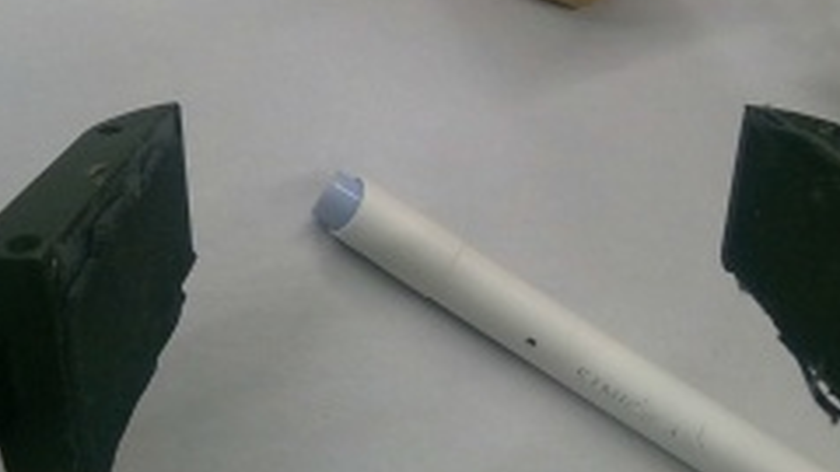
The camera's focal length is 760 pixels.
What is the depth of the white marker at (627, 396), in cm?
13.8
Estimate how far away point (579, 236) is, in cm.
16.9
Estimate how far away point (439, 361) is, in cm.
14.2
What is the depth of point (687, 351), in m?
0.159
